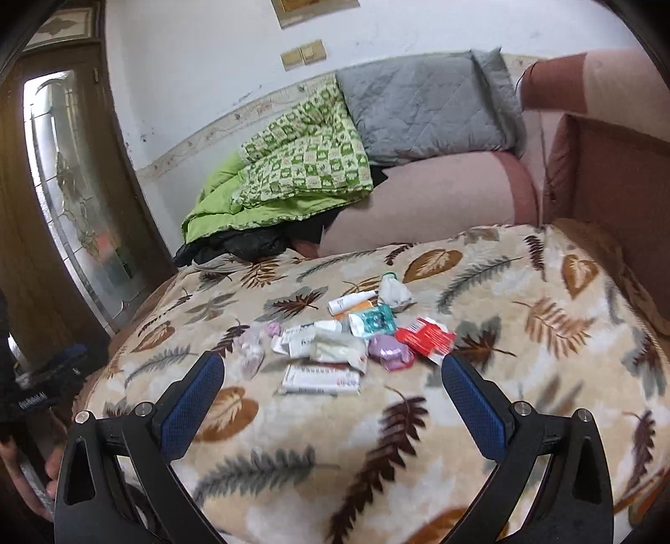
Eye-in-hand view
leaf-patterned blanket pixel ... (524, 318)
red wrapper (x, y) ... (425, 337)
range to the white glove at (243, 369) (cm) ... Can't see any white glove
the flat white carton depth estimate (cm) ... 36
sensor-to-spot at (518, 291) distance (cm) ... 39
